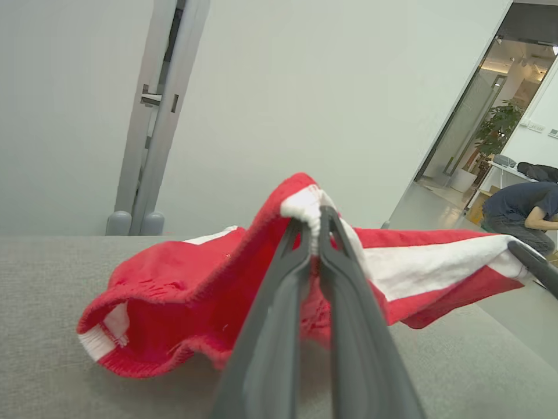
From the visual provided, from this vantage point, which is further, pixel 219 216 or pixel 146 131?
pixel 219 216

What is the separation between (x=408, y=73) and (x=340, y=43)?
11.74 inches

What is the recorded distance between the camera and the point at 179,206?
673 mm

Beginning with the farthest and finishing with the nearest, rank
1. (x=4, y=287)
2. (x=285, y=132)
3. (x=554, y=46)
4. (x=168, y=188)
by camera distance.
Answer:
1. (x=554, y=46)
2. (x=285, y=132)
3. (x=168, y=188)
4. (x=4, y=287)

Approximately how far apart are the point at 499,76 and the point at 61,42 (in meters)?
4.772

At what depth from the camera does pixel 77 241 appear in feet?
1.054

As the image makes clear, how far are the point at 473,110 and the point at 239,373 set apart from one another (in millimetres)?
4804

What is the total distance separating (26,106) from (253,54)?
15.46 inches

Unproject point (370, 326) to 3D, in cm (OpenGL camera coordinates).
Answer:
(2.0, -2.5, -5.9)

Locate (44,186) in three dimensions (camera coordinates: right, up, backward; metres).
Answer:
(-0.408, 0.040, -0.516)

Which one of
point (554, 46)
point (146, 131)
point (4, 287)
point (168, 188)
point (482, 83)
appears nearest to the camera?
point (4, 287)

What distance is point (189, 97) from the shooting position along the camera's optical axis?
21.96 inches

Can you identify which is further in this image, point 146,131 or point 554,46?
point 554,46

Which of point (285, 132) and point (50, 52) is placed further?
point (285, 132)

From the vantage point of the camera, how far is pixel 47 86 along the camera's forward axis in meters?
0.447

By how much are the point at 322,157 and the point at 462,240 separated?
24.20 inches

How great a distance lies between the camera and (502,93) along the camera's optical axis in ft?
11.299

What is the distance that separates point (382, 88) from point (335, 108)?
0.580 feet

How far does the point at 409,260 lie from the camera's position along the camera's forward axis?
200mm

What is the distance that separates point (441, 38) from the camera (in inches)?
31.65

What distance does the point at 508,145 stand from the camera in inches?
126.44

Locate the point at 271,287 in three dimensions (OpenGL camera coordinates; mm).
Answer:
(-2, -19, -70)

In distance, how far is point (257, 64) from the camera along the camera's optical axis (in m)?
0.585
